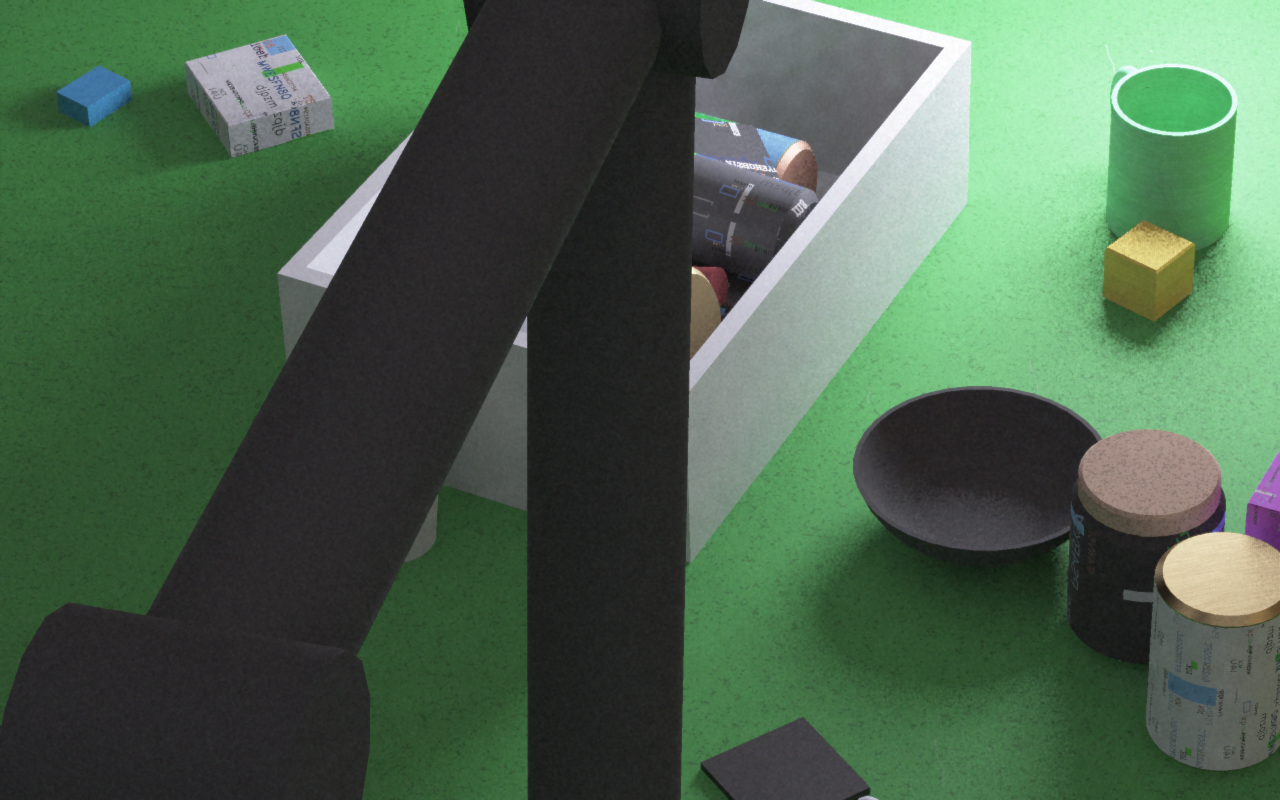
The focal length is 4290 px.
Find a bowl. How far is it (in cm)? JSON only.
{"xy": [974, 473], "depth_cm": 245.9}
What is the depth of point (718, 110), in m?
2.710
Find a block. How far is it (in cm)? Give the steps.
Location: (1148, 270)
Opposite edges: (1129, 309), (1167, 231)
Size in pixels = sqrt((1167 - 1129)^2 + (309 - 231)^2) = 87 px
Physical size: about 5.2 cm
Depth = focal length * physical size / size in pixels = 4290 * 5.2 / 87 = 256.4 cm
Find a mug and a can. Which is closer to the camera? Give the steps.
Mug: pixel (1171, 151), depth: about 257.8 cm
Can: pixel (1216, 652), depth: about 221.1 cm
Compare the depths: 221.1 < 257.8
Closer to the camera: can
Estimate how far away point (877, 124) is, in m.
2.654
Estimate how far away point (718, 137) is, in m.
2.566
